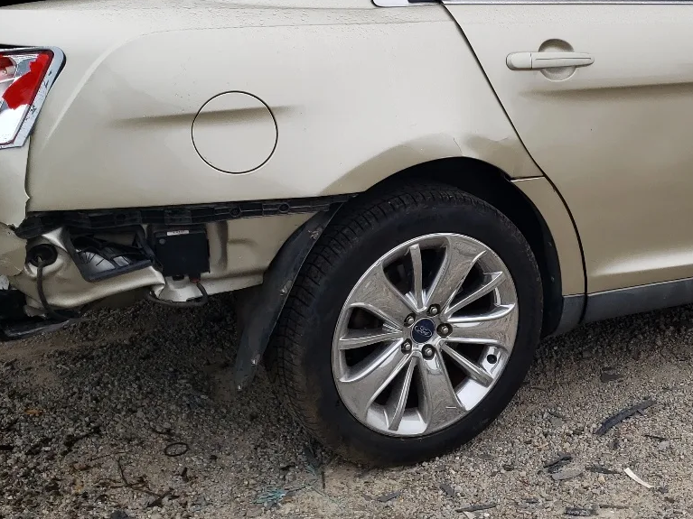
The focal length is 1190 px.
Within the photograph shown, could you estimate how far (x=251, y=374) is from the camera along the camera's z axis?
3045 millimetres

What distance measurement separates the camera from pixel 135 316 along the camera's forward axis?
13.9ft

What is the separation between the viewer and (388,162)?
2.96 metres

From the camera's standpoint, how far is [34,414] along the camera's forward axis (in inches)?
143

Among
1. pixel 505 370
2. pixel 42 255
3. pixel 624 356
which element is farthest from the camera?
pixel 624 356

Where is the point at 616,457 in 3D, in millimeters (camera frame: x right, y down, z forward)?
(761, 560, 3347)

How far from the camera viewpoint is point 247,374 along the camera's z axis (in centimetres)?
303

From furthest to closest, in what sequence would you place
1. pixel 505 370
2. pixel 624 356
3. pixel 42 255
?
pixel 624 356 → pixel 505 370 → pixel 42 255

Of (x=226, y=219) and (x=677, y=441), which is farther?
(x=677, y=441)

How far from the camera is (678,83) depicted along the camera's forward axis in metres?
3.34

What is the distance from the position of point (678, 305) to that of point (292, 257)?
1.51 m

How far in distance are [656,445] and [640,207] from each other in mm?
689

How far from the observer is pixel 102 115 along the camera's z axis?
2705 mm

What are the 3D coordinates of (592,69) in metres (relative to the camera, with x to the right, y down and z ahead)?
(0.67, -0.52, 3.21)

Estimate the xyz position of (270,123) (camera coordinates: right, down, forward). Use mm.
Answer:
(-178, -323, 2848)

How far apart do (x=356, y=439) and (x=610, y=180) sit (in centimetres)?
100

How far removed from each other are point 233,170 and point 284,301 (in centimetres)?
36

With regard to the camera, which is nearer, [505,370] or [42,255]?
[42,255]

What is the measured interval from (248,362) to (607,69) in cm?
125

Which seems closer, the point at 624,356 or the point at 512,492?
the point at 512,492

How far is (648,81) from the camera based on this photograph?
129 inches

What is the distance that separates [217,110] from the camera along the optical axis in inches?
110

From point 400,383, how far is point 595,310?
26.1 inches
